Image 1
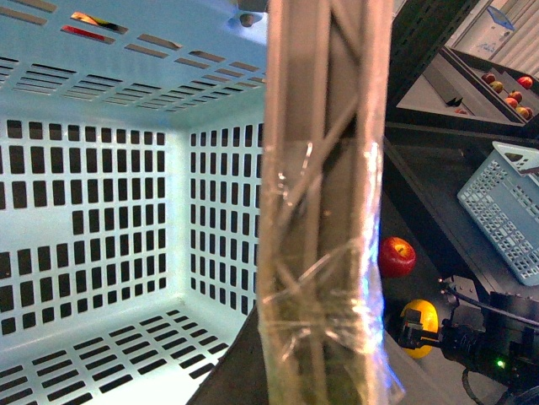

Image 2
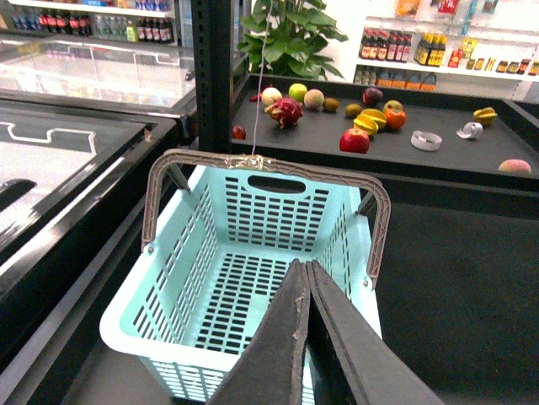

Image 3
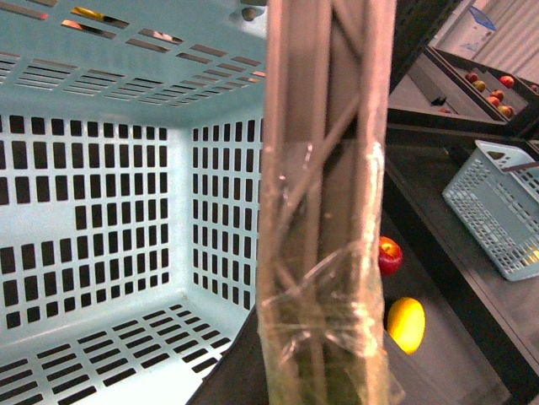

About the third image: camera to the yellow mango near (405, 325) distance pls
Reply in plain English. It's roughly 62.4 centimeters from the lens.
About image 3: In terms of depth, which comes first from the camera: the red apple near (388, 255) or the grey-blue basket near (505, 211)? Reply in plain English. The closer one is the red apple.
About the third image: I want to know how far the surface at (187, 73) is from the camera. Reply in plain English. Close to 22.0 centimeters.
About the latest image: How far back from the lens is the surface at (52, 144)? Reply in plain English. Close to 27.5 centimeters.
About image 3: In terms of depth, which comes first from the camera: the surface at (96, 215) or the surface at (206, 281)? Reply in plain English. The surface at (96, 215) is nearer the lens.
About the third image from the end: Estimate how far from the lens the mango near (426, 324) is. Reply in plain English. About 58.9 centimeters.
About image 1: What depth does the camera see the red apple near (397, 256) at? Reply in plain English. Approximately 68.6 centimeters.
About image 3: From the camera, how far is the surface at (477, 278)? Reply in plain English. Roughly 75.9 centimeters from the viewpoint.
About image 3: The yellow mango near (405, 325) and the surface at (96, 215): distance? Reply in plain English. Straight line: 56.2 centimeters.
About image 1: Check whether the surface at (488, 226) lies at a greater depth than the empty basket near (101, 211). yes
